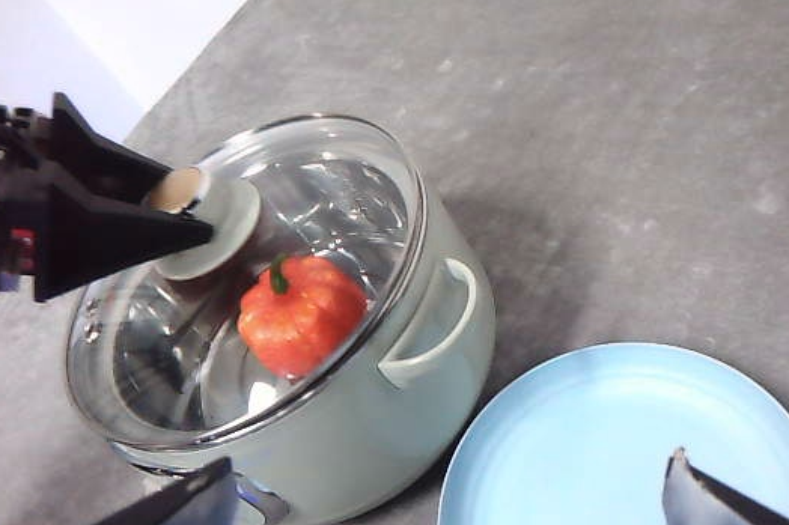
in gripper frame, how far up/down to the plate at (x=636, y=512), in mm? down 146 millimetres
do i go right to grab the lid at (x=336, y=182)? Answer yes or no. no
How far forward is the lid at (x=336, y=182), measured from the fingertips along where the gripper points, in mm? 344 millimetres
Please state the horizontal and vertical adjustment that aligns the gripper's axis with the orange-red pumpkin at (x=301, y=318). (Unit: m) left 0.089 metres and down 0.060 metres
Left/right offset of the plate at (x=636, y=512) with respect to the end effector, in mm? right 100 millimetres
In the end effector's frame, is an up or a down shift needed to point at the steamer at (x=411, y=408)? down
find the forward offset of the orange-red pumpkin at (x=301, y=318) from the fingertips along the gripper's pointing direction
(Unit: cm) 26.8 centimetres
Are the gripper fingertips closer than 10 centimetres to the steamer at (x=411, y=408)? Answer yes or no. no
